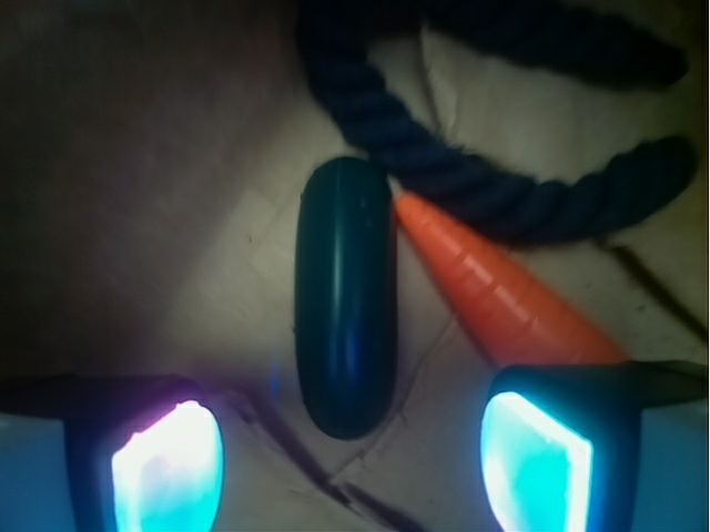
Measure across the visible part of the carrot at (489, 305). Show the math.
True span ≈ 2.1 cm
Edges: (469, 331), (522, 267)
Span in the image = √((522 - 469)² + (331 - 267)²) = 83 px
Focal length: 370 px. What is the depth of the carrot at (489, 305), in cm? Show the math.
Depth = focal length · true span / span in the image = 370 · 2.1 / 83 = 9.4 cm
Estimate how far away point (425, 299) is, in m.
0.105
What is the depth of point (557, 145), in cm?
10.4
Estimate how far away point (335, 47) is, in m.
0.093
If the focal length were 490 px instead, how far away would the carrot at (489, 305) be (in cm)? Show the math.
Depth = focal length · true span / span in the image = 490 · 2.1 / 83 = 12.4 cm
